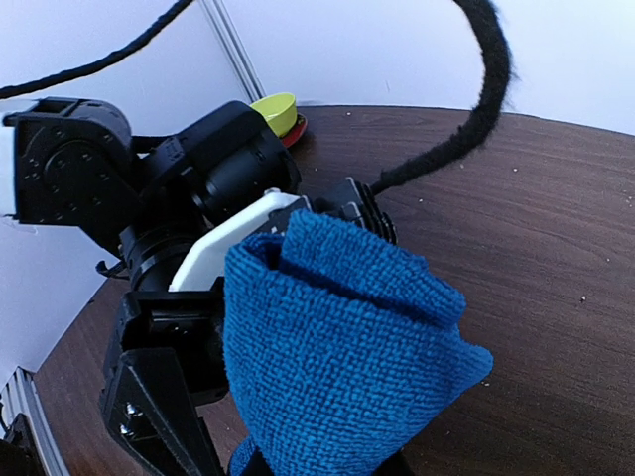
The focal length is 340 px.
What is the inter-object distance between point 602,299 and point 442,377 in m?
0.261

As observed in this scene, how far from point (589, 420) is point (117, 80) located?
2.403 feet

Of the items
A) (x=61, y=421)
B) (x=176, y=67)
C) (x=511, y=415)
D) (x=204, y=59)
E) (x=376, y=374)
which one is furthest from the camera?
(x=204, y=59)

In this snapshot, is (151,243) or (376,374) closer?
(376,374)

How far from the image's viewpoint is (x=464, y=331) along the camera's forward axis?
0.245m

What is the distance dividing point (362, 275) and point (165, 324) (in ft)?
0.319

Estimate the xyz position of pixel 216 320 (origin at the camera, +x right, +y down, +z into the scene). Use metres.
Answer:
(-0.046, 0.037, 0.139)

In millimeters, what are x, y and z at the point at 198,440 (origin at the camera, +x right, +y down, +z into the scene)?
(-41, 69, 94)

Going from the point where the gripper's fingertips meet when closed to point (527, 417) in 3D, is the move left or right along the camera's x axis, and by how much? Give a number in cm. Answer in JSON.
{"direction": "right", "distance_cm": 14.2}

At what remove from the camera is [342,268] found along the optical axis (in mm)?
67

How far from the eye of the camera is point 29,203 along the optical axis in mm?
118

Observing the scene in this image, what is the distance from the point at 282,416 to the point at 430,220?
0.306m

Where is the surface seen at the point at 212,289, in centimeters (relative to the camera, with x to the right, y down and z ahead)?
(-4.8, 2.3, 14.1)

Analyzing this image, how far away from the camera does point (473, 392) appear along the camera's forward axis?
8.30 inches

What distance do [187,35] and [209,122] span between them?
20.30 inches

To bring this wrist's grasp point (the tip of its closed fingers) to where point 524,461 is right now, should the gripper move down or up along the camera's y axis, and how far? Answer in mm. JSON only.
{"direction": "down", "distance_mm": 97}

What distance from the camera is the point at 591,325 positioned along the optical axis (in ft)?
0.665

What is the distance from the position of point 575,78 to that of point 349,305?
47.4 cm

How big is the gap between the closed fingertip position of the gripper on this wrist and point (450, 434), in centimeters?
16.1

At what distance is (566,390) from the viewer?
0.597 feet

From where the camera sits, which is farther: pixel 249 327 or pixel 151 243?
pixel 151 243

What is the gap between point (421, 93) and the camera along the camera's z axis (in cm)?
48.7

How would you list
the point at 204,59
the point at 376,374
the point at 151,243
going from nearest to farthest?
the point at 376,374
the point at 151,243
the point at 204,59

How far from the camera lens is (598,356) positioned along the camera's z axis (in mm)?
185

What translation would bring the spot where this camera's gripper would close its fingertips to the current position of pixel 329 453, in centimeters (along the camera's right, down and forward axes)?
(0.0, -1.3, -3.7)

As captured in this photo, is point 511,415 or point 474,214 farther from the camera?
point 474,214

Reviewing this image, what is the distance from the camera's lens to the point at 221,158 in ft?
0.591
